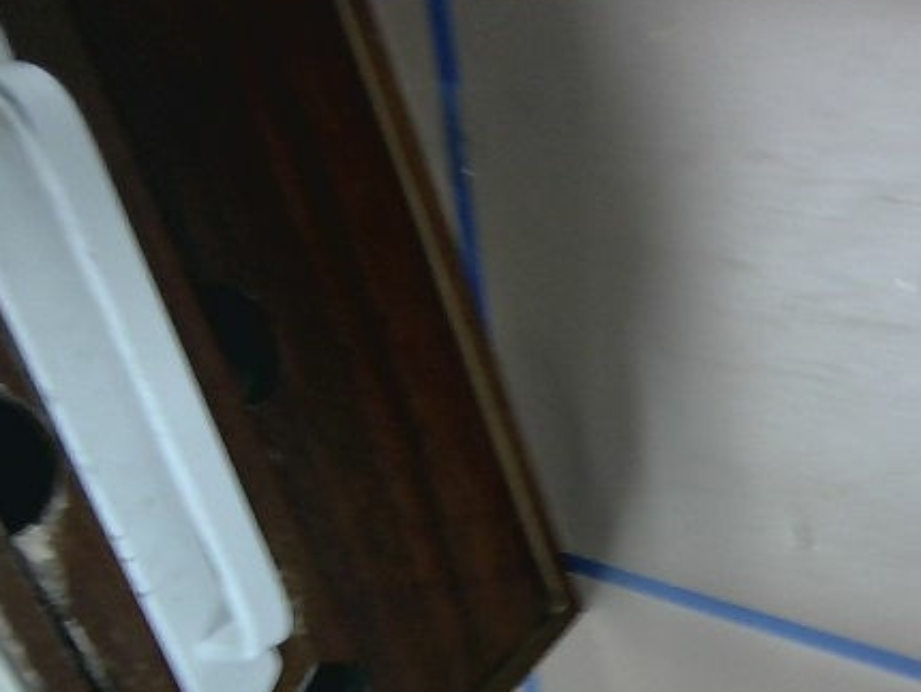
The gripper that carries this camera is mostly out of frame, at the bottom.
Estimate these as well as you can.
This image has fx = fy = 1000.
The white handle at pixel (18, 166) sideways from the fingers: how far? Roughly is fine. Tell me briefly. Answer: 15 cm to the left, approximately.
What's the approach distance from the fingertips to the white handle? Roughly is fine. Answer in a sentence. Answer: It's 9 cm.
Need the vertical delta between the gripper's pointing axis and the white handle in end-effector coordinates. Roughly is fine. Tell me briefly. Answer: Around 8 cm up, I think.
